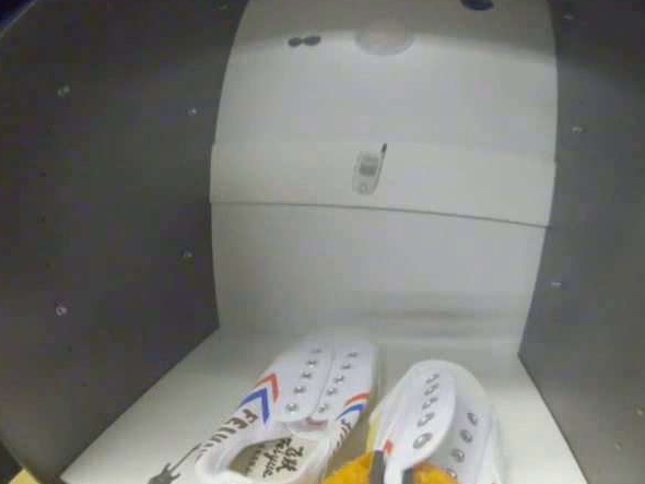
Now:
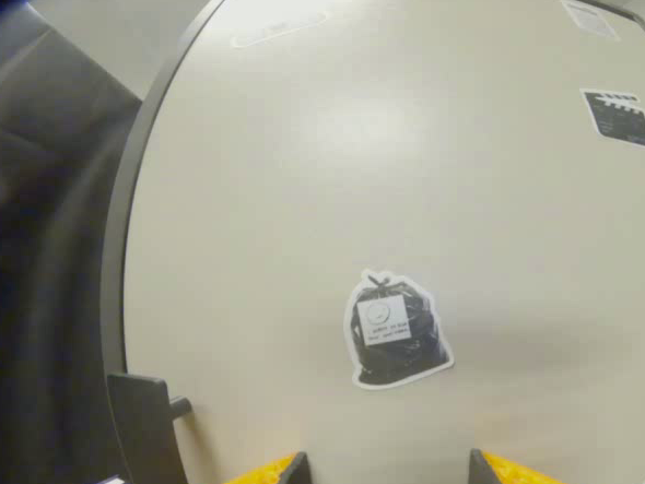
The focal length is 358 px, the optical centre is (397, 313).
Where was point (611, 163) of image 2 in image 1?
out of view
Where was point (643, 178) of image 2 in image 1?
out of view
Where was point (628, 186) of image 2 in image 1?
out of view
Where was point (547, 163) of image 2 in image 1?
out of view
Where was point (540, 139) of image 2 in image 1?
out of view
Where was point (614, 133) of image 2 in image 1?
out of view
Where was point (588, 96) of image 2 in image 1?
out of view
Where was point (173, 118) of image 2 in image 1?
out of view
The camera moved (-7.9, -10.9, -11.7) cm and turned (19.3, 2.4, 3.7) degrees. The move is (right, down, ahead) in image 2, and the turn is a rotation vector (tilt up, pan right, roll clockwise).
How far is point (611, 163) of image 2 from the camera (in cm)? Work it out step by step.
Match in image 1: out of view, so can't triangulate
Depth by eye: about 12.8 cm
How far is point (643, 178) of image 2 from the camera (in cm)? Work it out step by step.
Match in image 1: out of view, so can't triangulate
Depth by eye: about 12.8 cm
